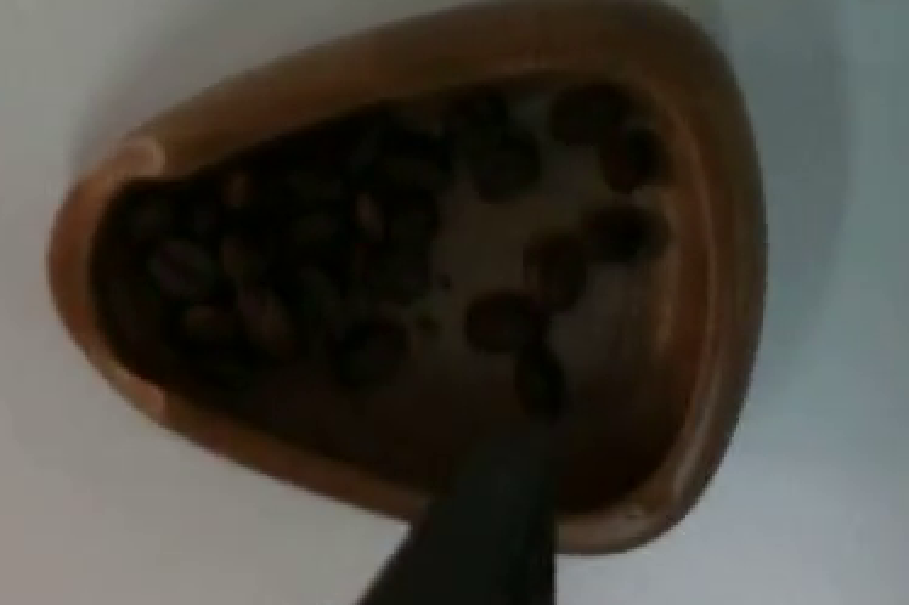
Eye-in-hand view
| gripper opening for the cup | 9.2 cm |
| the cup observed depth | 21.5 cm |
